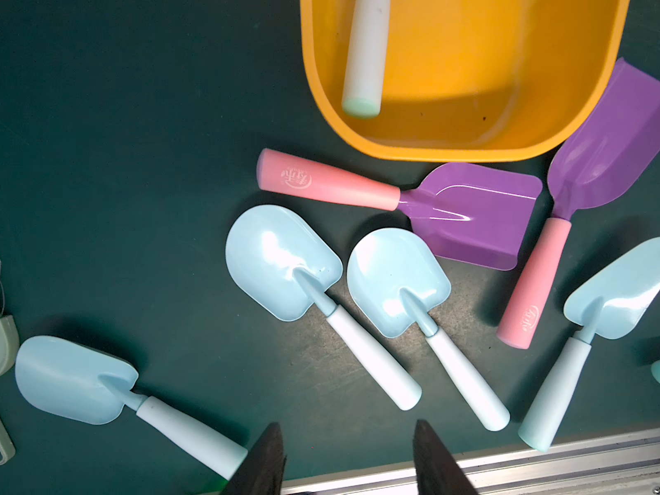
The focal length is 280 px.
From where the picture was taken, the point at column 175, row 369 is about 26 centimeters away.
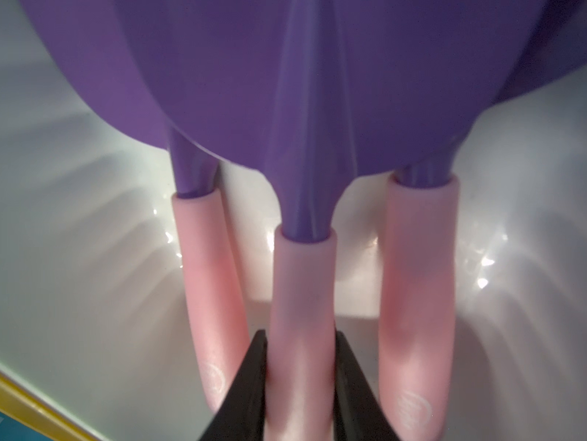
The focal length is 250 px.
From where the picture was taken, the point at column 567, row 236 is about 6 centimeters away.
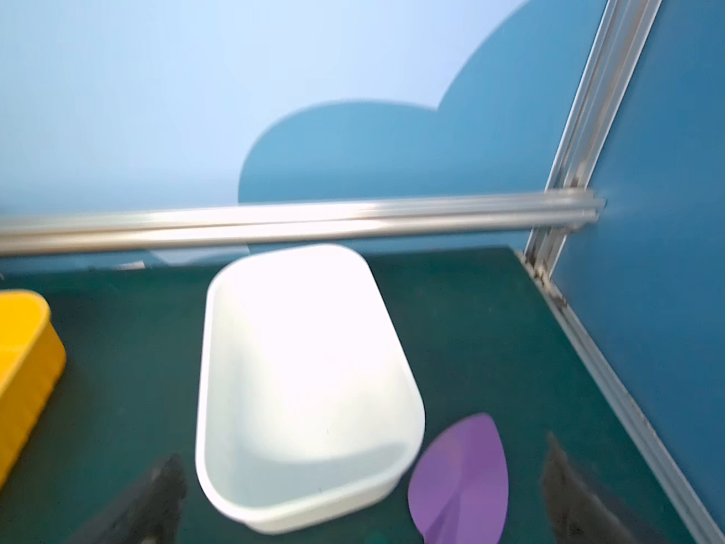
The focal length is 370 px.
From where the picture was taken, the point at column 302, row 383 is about 37 centimeters away.
